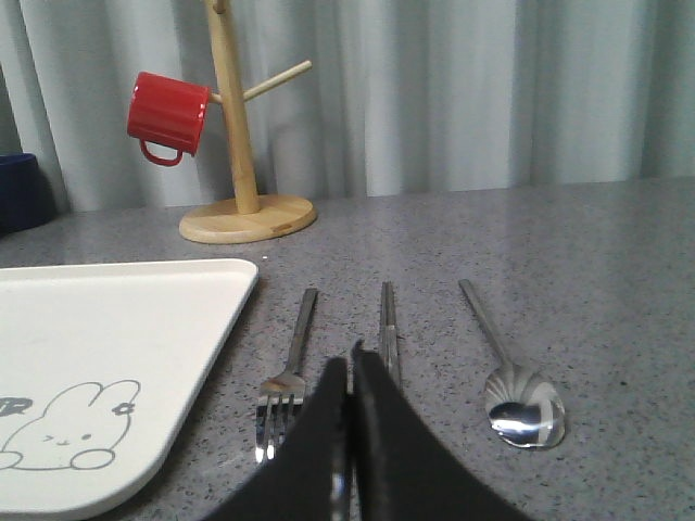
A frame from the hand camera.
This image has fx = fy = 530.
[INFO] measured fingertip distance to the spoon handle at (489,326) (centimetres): 24.7
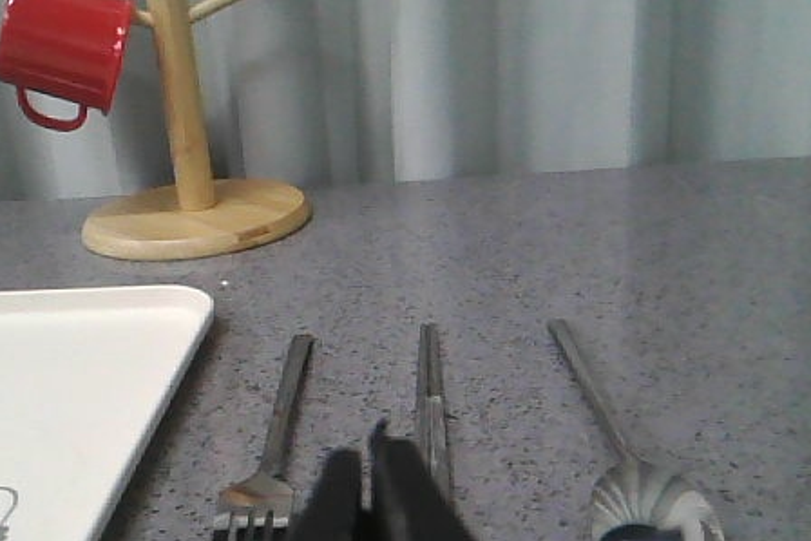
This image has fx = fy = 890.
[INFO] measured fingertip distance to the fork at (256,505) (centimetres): 16.4
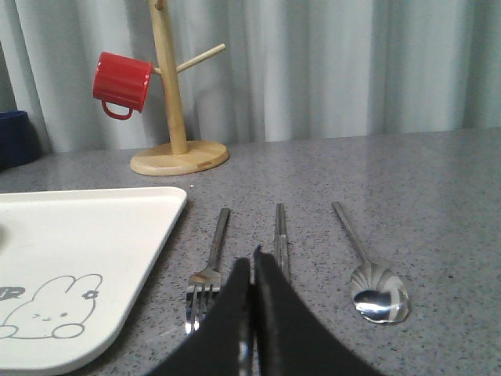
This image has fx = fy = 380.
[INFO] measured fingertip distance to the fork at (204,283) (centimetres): 16.2
